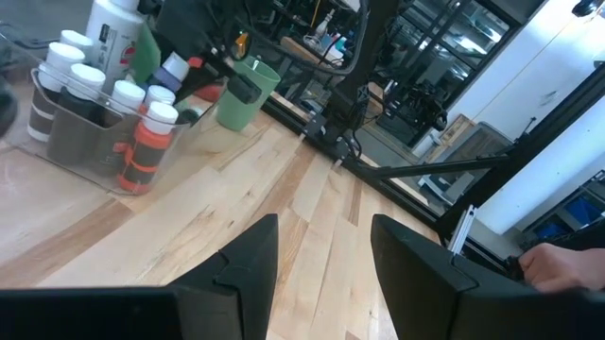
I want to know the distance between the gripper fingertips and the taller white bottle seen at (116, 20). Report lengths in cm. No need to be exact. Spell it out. thirty-four centimetres
